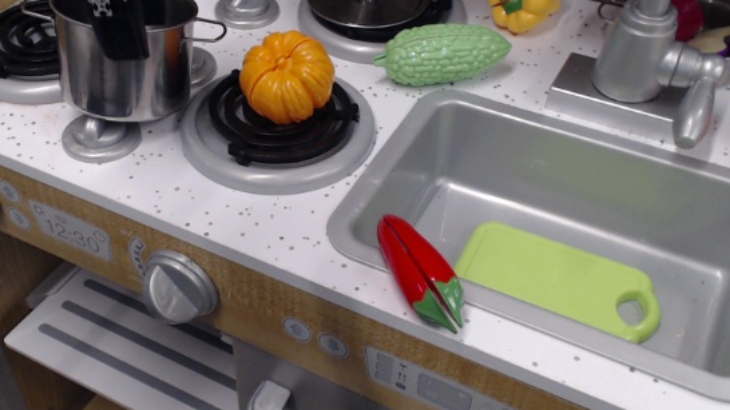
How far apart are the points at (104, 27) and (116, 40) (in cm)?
1.0
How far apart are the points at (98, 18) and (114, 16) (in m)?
0.009
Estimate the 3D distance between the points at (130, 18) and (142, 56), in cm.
2.8
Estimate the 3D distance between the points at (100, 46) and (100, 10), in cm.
3.2
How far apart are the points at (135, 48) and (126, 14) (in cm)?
2.7
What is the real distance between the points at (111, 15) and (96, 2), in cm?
1.5
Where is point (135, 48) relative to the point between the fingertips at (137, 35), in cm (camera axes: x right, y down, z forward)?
0.5, 1.5, -2.9
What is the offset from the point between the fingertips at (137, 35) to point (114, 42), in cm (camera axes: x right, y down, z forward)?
-0.7, 1.2, -3.1
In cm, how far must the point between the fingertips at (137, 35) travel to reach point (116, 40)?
3.4
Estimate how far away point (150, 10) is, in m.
0.53
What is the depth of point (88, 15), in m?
0.46
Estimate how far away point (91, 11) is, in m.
0.46
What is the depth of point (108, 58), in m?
0.48
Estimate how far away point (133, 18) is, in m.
0.46
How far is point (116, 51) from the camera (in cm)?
48.5
